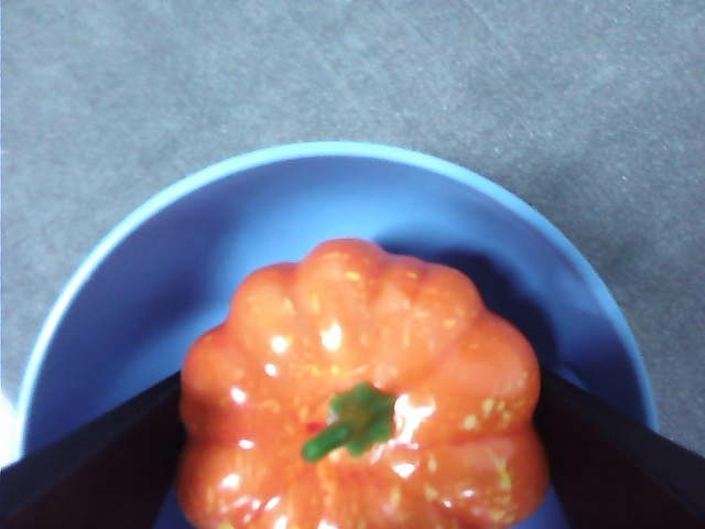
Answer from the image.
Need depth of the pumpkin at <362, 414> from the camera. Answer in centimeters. about 9.0 centimeters
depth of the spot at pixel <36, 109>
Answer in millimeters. about 165 millimeters
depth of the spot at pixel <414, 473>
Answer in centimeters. about 9.2 centimeters
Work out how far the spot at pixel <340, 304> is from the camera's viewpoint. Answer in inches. about 3.9 inches
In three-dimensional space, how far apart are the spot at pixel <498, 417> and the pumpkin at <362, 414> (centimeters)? about 2.6 centimeters
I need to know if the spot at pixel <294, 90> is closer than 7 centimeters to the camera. no
